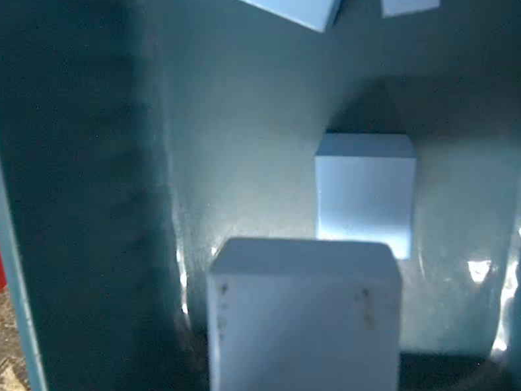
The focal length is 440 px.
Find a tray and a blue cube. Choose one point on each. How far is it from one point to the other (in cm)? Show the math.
Tray: at (23, 172), depth ≈ 11.4 cm
Blue cube: at (364, 192), depth ≈ 13.3 cm
Gap in the image plane ≈ 9.1 cm
Depth gap = 13.3 - 11.4 = 1.9 cm
Distance = sqrt(gap in the image plane^2 + depth gap^2) = sqrt(9.1^2 + 1.9^2) = 9.3 cm
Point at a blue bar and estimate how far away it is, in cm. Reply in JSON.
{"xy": [304, 349], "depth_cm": 6.9}
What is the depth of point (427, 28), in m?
0.145
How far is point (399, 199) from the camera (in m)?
0.132
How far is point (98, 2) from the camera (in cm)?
13.6
